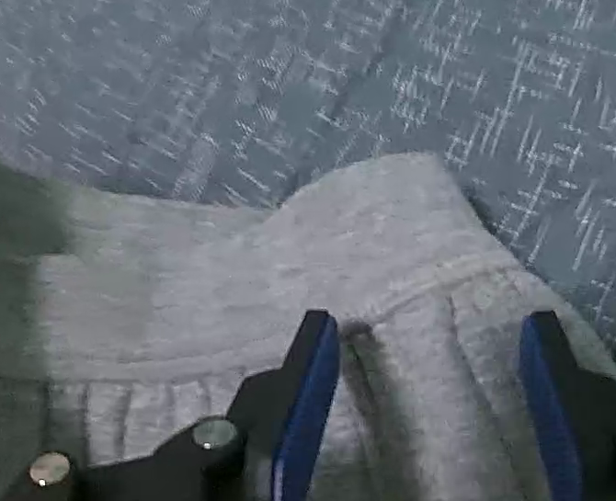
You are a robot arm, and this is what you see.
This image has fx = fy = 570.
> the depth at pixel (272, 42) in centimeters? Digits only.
19.5
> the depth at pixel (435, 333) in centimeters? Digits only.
12.1
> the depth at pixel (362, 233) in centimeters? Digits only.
14.1
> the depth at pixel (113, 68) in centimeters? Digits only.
22.4
